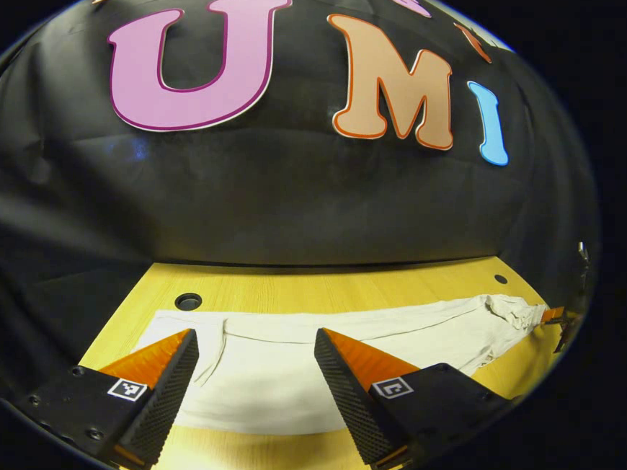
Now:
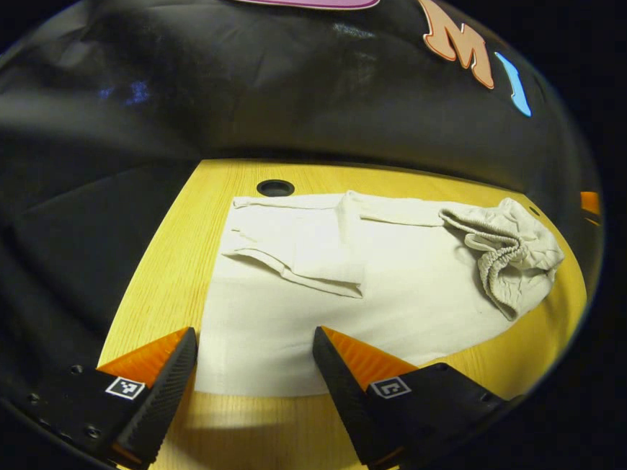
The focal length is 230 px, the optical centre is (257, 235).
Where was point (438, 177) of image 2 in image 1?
[372, 271]
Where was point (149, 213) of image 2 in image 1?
[113, 301]
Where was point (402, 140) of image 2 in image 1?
[318, 246]
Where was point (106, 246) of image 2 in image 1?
[84, 319]
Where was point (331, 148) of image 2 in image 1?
[246, 260]
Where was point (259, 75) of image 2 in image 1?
[173, 206]
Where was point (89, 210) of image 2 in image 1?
[73, 293]
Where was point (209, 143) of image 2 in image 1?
[154, 252]
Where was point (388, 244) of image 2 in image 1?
[239, 362]
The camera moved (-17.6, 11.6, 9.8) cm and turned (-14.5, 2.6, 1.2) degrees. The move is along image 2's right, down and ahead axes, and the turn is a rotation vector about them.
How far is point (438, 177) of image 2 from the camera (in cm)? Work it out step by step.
In image 1: (372, 271)
Lens distortion: too large to triangulate
Estimated depth ≈ 39.5 cm
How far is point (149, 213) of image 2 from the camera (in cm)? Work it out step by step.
In image 1: (113, 301)
Lens distortion: too large to triangulate
Estimated depth ≈ 38.2 cm
